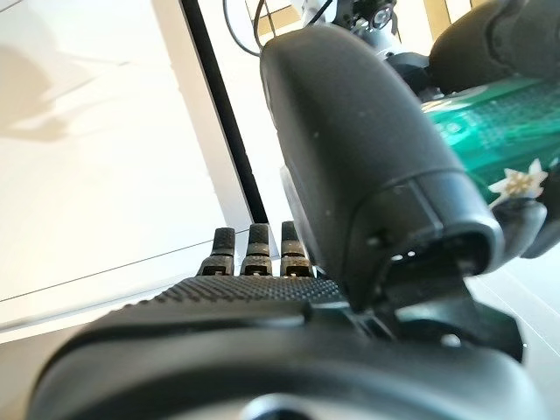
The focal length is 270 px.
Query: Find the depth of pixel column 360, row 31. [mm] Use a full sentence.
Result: The distance from the camera to pixel column 360, row 31 is 191 mm.
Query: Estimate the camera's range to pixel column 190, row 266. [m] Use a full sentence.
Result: Pixel column 190, row 266 appears at a camera distance of 0.419 m.
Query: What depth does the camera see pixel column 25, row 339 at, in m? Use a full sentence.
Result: From the viewpoint of this photo, pixel column 25, row 339 is 0.488 m away.
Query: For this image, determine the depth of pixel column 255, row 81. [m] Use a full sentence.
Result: Measured from the camera, pixel column 255, row 81 is 0.352 m away.
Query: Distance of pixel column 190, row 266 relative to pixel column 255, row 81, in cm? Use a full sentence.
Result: Between pixel column 255, row 81 and pixel column 190, row 266, the distance is 28.8 cm.
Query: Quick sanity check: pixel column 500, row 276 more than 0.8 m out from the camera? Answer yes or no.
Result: no
